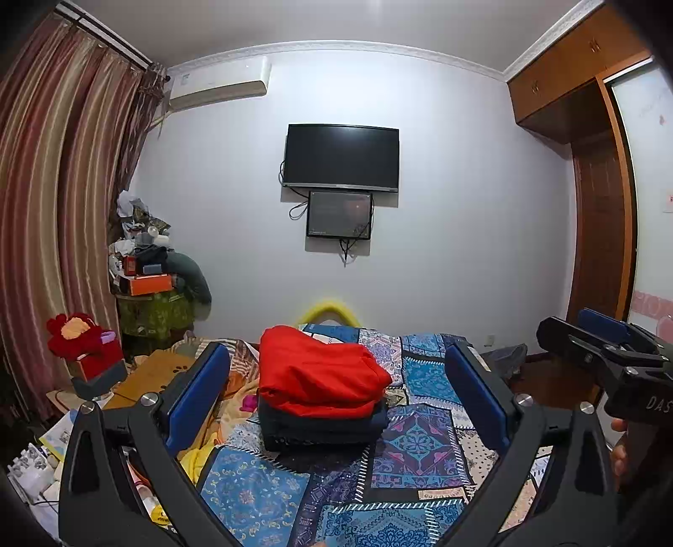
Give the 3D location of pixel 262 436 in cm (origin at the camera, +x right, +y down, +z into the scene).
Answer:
(-17.1, 38.3, 48.1)

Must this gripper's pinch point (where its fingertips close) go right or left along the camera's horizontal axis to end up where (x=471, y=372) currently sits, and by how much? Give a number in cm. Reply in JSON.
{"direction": "right", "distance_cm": 5.0}

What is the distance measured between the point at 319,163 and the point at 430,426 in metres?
1.514

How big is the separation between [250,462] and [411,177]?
1712 millimetres

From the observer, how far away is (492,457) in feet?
1.224

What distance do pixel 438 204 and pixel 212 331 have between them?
186.9 cm

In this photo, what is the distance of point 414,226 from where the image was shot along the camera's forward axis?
5.405 feet

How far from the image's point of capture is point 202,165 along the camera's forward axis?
5.288 feet

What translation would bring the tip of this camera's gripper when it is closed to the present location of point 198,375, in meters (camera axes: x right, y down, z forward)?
(-0.057, 0.009, -0.042)

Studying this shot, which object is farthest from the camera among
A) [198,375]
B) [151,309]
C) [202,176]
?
[202,176]

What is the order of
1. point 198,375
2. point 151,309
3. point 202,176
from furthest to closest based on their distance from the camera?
point 202,176
point 151,309
point 198,375

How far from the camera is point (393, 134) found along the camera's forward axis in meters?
1.524

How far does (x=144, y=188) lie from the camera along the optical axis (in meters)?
1.626

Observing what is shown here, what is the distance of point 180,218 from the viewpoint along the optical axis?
1.655m

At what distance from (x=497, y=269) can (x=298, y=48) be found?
2331 millimetres

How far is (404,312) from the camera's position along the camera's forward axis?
172.1 centimetres

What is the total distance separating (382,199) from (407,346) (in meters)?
1.030

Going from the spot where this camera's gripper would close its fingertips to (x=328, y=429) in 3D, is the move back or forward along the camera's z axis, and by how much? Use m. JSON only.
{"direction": "forward", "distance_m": 0.253}

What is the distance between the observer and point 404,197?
5.332ft

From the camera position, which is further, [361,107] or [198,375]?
[361,107]

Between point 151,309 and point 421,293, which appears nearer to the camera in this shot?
point 151,309

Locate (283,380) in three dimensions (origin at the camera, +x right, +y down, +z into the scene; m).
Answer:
(-0.085, 0.174, 0.371)

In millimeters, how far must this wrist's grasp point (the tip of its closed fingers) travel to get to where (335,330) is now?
881

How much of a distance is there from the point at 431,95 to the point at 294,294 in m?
1.792

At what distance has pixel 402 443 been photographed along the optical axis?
0.452 m

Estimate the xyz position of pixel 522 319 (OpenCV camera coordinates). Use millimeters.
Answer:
(1530, 424, 1718)
